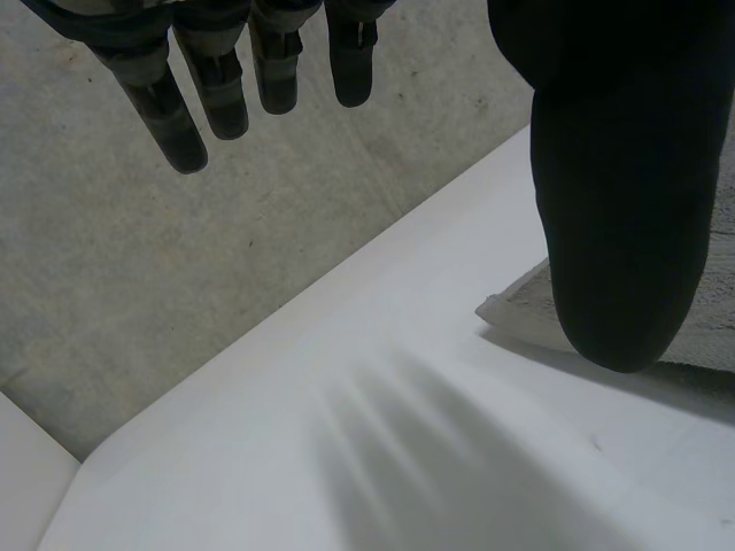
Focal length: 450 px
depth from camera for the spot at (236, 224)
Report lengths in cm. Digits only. 63
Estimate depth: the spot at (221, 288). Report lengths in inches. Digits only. 25
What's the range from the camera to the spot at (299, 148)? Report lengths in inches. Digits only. 25
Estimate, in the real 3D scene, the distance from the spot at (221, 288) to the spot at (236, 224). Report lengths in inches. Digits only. 4
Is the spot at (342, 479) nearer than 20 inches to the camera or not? Yes.
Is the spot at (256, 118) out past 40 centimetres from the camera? Yes.
